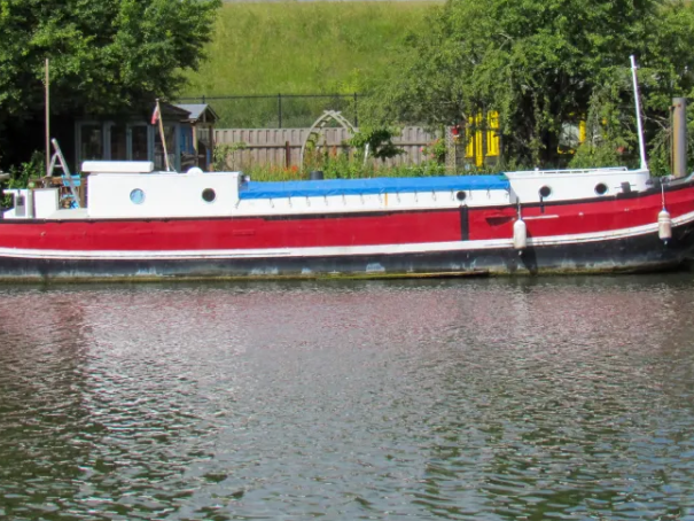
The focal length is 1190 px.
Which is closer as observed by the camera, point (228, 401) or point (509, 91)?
point (228, 401)

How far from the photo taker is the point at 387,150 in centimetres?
3574

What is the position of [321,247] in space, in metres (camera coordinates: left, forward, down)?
(0.59, 27.72, -0.31)

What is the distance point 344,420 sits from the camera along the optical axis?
14.4 meters

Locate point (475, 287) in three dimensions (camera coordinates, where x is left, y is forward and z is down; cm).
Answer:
(-282, 2615, 59)

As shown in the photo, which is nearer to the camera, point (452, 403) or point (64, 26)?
point (452, 403)

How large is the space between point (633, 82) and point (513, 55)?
368 cm

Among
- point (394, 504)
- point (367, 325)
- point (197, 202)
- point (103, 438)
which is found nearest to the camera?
point (394, 504)

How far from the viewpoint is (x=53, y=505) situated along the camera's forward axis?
38.4 feet

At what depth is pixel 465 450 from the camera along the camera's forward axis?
42.9 feet

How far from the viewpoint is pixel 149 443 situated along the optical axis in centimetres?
1379

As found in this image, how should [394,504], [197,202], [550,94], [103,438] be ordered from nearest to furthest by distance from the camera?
1. [394,504]
2. [103,438]
3. [197,202]
4. [550,94]

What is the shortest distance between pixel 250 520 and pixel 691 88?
24.9m

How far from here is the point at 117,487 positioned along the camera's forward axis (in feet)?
40.2

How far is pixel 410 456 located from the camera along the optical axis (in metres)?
12.9

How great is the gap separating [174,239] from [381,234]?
4841mm

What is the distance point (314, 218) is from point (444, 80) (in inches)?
307

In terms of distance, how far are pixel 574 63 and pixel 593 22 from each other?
4.16ft

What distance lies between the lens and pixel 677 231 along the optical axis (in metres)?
27.1

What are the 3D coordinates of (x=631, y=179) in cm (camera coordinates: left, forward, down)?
(-661, 2746, -188)

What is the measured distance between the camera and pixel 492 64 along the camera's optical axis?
104ft

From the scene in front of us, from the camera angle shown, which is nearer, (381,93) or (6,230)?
(6,230)

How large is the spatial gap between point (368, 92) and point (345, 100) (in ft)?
52.6
